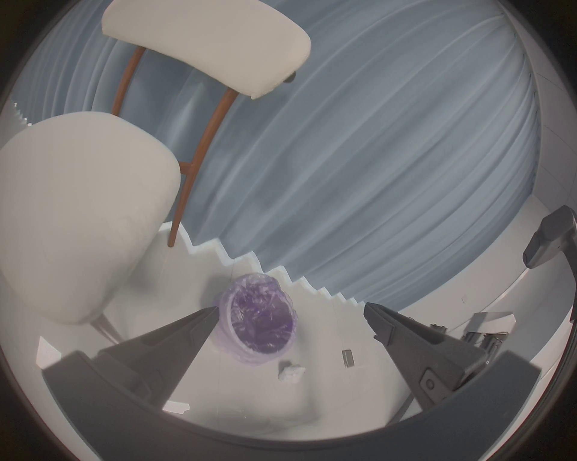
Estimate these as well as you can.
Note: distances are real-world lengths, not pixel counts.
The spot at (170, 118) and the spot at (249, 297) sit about 23.1 in from each other.
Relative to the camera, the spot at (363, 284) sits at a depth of 41.1 in.
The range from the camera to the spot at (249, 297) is 17.4 in.
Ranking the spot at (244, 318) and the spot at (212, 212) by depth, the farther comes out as the spot at (212, 212).
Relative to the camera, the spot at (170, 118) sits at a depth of 12.6 in.
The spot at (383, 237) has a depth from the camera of 28.7 in.
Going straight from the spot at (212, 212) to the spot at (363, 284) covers 42.4 in.
